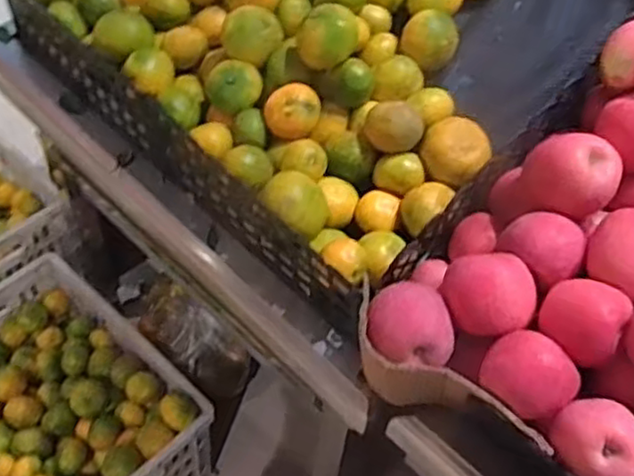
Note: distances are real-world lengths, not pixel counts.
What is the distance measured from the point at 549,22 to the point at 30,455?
3.621ft

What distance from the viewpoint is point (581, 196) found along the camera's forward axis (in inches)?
25.77

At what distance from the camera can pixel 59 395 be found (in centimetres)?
131.4

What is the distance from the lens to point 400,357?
2.074 ft

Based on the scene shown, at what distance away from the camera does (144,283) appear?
180.7 centimetres

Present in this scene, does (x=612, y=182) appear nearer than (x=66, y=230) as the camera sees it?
Yes

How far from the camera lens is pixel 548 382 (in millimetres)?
598

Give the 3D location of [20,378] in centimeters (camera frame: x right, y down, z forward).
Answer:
(-58.0, 27.5, 130.6)

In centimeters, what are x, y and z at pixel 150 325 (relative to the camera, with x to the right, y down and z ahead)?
(-38.6, 20.4, 156.9)

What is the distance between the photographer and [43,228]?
4.934 ft

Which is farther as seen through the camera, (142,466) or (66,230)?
(66,230)

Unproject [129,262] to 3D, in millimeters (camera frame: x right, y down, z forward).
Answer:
(-442, 58, 1588)

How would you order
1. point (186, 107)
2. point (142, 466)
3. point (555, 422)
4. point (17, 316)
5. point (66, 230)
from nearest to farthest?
point (555, 422) → point (186, 107) → point (142, 466) → point (17, 316) → point (66, 230)

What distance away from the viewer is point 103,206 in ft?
4.712

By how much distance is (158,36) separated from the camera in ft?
2.910

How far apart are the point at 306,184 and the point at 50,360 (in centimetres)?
85.0

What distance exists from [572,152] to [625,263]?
110 mm

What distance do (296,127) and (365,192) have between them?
4.52 inches

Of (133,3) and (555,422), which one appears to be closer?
(555,422)

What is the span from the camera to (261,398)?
1.567 metres

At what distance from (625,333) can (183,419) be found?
81.0cm

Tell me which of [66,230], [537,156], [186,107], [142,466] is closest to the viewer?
[537,156]

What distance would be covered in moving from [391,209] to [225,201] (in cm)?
20.0
